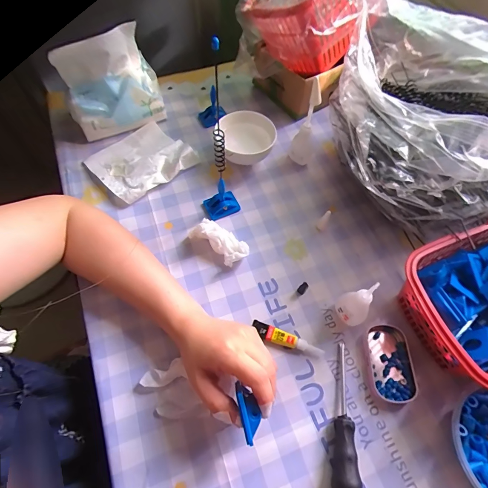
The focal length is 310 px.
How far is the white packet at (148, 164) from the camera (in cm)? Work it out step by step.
Edges: (102, 185), (180, 140)
Real size ~ 13.2 cm
Size in the image = sqrt((180 - 102)**2 + (185 - 140)**2) = 90 px
Depth = focal length * real size / size in the image = 310 * 13.2 / 90 = 45.5 cm
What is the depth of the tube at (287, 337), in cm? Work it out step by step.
Edges: (252, 325), (323, 351)
Real size ~ 8.6 cm
Size in the image = sqrt((323 - 252)**2 + (351 - 325)**2) = 76 px
Depth = focal length * real size / size in the image = 310 * 8.6 / 76 = 35.1 cm
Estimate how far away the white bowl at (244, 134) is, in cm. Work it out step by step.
Edges: (220, 128), (275, 128)
Real size ~ 8.3 cm
Size in the image = 275 - 220 = 55 px
Depth = focal length * real size / size in the image = 310 * 8.3 / 55 = 46.8 cm
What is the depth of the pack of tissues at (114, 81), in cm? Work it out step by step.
Edges: (90, 37), (126, 131)
Real size ~ 14.7 cm
Size in the image = sqrt((126 - 90)**2 + (131 - 37)**2) = 101 px
Depth = focal length * real size / size in the image = 310 * 14.7 / 101 = 45.1 cm
